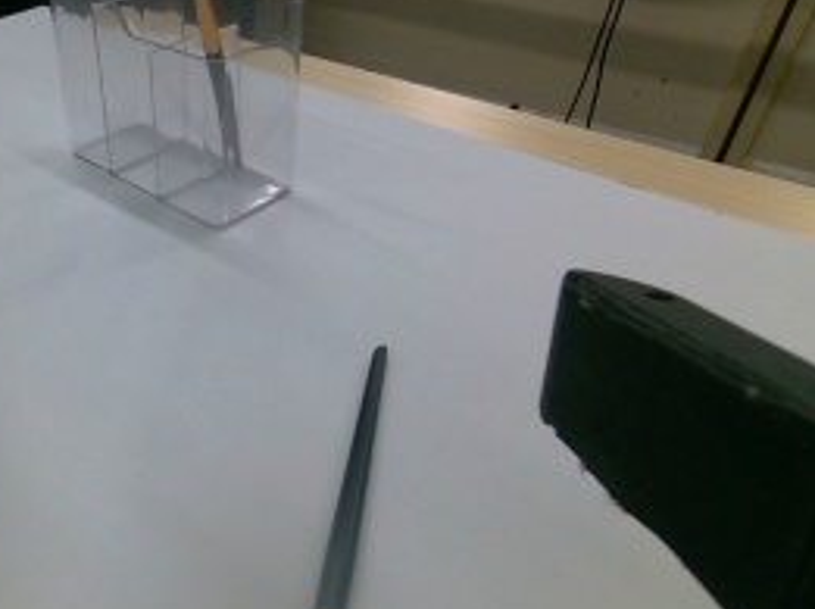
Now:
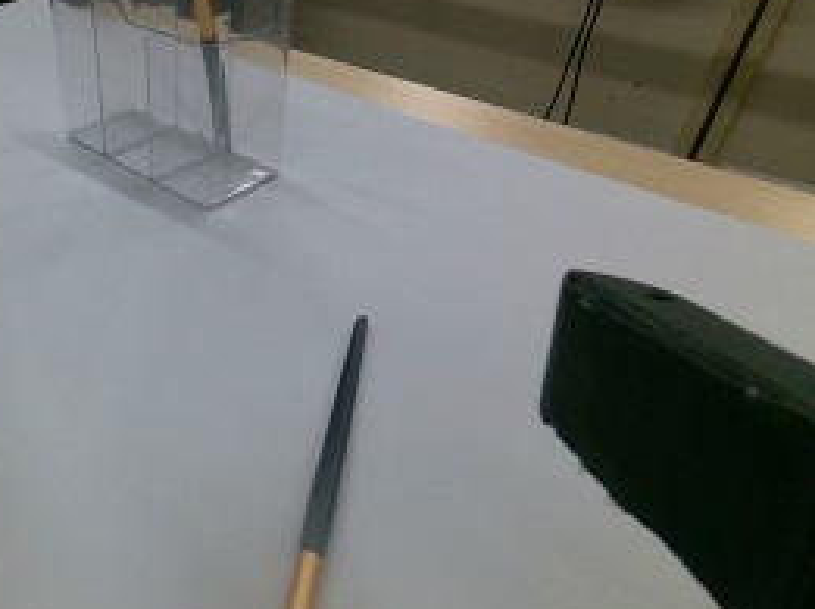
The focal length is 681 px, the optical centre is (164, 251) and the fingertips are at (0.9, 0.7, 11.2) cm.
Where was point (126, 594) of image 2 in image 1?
out of view
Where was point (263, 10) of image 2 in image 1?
[272, 21]
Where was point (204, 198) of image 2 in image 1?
[213, 216]
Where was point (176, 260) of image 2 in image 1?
[184, 283]
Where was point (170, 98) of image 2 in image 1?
[177, 112]
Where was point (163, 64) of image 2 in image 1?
[169, 77]
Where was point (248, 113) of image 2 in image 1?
[258, 127]
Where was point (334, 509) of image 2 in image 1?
[361, 517]
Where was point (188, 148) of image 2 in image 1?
[196, 164]
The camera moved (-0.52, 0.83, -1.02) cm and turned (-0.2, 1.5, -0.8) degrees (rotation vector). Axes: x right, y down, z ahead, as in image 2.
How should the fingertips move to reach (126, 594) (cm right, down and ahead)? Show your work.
Same point in image 1: out of view, so can't triangulate
Estimated depth ≈ 18.2 cm
Right of the camera = (x − centre x) × depth / focal length = (126 − 164) × 18.2 / 681 = -1.0 cm
Down from the camera = (y − centre y) × depth / focal length = (594 − 251) × 18.2 / 681 = 9.2 cm
Offset = (right, down, depth) − fingertips = (-1.0, 9.2, 18.2) − (0.9, 0.7, 11.2) = (-1.9, 8.5, 7.0) cm
Between the fingers? no
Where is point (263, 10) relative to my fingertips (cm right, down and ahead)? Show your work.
Same point in image 1: (272, 21)
Lens distortion: small, but there's too little parallax to triangulate reliably
Estimated depth ≈ 32.9 cm
Right of the camera = (x − centre x) × depth / focal length = (263 − 164) × 32.9 / 681 = 4.8 cm
Down from the camera = (y − centre y) × depth / focal length = (10 − 251) × 32.9 / 681 = -11.6 cm
Offset = (right, down, depth) − fingertips = (4.8, -11.6, 32.9) − (0.9, 0.7, 11.2) = (3.9, -12.3, 21.7) cm
Between the fingers? no
